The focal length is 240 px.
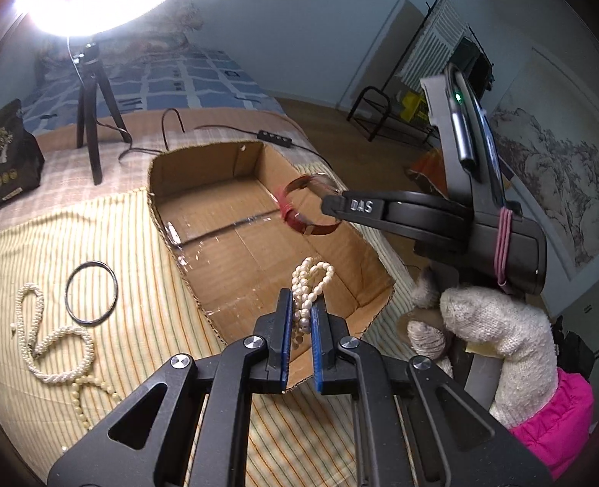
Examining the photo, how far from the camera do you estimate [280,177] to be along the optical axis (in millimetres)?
305

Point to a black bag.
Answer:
[12, 156]

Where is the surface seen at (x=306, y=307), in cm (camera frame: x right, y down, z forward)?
(0.4, 3.1, 11.3)

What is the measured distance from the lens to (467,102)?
7.6cm

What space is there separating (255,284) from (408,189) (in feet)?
4.613

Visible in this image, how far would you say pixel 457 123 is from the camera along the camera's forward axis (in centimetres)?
7.7

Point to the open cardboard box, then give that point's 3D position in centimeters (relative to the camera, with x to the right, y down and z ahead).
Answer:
[221,163], at (-10.3, -10.5, 28.8)

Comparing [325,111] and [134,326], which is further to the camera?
[325,111]

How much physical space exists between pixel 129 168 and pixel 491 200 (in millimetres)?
394

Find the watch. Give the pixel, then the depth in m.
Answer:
(291, 212), 0.187 m

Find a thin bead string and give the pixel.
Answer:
(88, 393)

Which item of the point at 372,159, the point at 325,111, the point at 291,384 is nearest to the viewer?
the point at 291,384

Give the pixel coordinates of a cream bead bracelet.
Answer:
(309,285)

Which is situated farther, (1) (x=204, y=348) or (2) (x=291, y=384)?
(1) (x=204, y=348)

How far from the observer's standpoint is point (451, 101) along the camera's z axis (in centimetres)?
7.9

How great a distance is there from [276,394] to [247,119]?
1.662ft

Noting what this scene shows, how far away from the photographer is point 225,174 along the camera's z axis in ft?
1.002

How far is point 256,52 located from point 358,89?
1.021m

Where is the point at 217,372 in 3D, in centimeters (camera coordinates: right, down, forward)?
(-2.6, 4.1, 6.4)

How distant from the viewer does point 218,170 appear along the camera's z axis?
0.957 ft

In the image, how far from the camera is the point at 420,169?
4.619 ft

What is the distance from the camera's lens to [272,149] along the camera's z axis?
0.299 meters

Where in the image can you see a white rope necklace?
[57,339]
